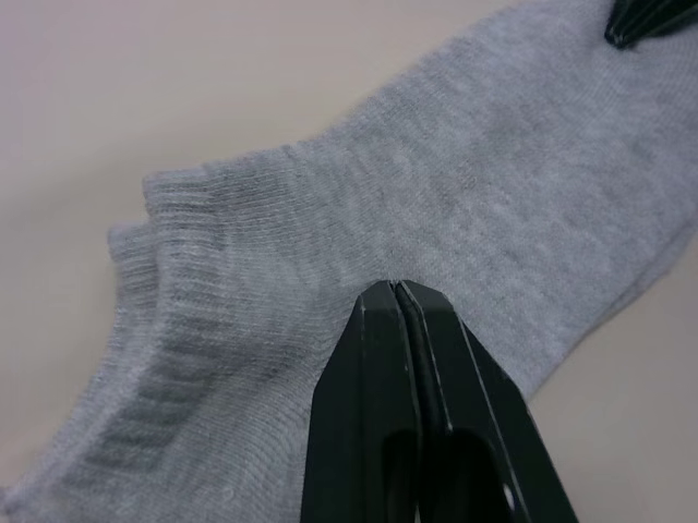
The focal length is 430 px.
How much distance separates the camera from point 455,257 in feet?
0.33

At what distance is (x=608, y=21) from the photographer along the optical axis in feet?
0.44

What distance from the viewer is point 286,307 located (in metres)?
0.09

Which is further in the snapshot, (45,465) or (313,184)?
(313,184)

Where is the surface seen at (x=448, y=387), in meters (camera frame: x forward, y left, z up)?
(0.061, -0.014, -0.018)

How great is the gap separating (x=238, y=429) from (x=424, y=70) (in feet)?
0.32

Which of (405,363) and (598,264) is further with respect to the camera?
(598,264)

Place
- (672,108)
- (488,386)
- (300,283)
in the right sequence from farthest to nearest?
(672,108) > (300,283) > (488,386)

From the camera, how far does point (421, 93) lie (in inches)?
4.37

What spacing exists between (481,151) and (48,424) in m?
0.11

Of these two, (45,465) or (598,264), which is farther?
(598,264)

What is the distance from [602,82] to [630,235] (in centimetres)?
5.1

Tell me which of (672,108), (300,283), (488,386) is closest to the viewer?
(488,386)

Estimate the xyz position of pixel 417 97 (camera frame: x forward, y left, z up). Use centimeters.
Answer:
(11.1, -1.8, 4.2)

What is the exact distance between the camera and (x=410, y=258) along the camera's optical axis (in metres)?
0.10

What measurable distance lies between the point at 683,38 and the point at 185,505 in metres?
0.19

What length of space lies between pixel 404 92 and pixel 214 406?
0.09 m

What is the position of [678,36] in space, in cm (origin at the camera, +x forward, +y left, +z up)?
(13.6, -10.7, 7.2)

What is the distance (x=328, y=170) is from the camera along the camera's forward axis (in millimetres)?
101

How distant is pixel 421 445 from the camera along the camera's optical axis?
6.1 centimetres

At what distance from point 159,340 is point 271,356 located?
20 millimetres

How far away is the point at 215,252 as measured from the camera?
0.08 metres

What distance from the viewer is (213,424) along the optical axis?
0.257 feet
